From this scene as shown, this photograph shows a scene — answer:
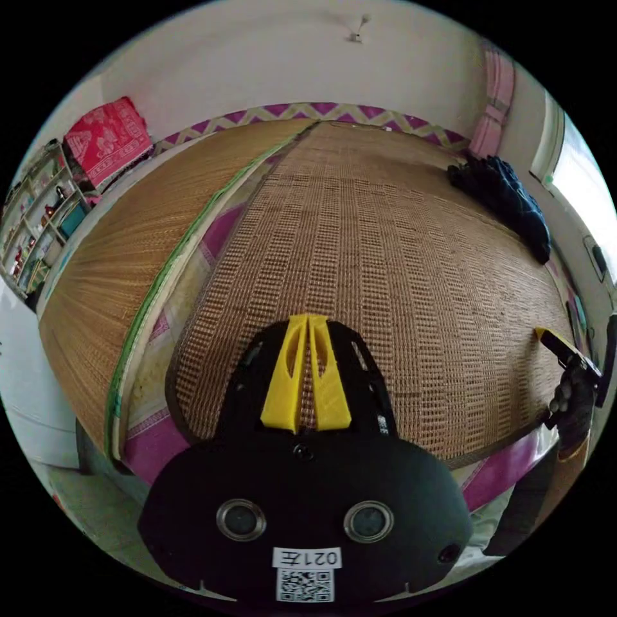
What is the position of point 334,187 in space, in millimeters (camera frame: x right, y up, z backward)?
(62, 346, -417)

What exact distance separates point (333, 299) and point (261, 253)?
6.19 inches

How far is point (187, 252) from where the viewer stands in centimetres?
32.0

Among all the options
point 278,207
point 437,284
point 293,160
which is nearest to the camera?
point 437,284

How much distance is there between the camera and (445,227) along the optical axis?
358 millimetres

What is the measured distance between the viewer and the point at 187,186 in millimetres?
462

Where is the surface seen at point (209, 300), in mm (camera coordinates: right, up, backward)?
(-164, 24, -265)

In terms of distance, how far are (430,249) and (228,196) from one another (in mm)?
530

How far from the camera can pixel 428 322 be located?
0.815 ft

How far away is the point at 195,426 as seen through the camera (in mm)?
179

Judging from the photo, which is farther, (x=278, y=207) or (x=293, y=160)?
(x=293, y=160)

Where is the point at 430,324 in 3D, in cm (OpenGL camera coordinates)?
(18.7, -1.4, -24.7)

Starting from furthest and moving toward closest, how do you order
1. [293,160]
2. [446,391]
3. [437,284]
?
[293,160], [437,284], [446,391]

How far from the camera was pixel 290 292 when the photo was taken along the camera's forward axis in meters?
0.269

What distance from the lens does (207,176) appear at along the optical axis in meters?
0.484

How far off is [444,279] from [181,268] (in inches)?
20.66

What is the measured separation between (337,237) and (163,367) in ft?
1.254

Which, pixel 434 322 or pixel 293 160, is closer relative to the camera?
pixel 434 322

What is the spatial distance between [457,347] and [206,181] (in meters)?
0.814

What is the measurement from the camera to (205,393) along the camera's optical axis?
201 millimetres

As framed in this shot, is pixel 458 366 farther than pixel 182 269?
No

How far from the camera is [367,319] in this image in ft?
0.824

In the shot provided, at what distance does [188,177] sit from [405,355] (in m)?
0.965
